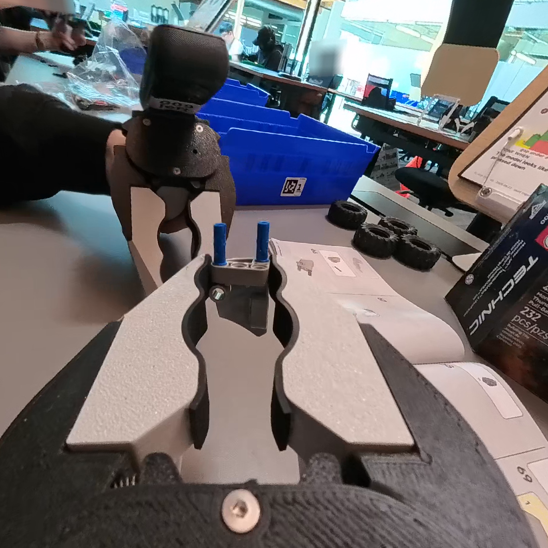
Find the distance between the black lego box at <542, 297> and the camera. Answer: 279 mm
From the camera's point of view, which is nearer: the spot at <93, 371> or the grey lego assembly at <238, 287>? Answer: the spot at <93, 371>
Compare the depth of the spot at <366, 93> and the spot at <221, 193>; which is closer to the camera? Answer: the spot at <221, 193>
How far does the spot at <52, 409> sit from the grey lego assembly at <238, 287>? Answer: 78 mm
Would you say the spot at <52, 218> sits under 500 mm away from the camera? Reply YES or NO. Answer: YES
